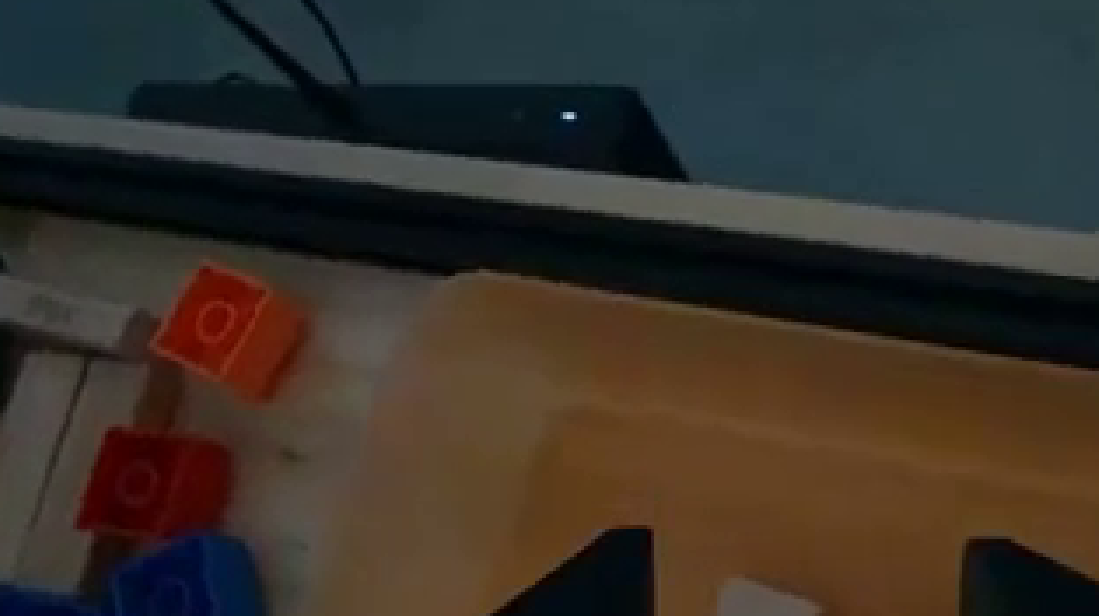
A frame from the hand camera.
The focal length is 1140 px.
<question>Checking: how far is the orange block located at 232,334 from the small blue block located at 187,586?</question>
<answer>7.7 centimetres.</answer>
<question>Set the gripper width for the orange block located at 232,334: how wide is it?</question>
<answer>4.0 centimetres.</answer>
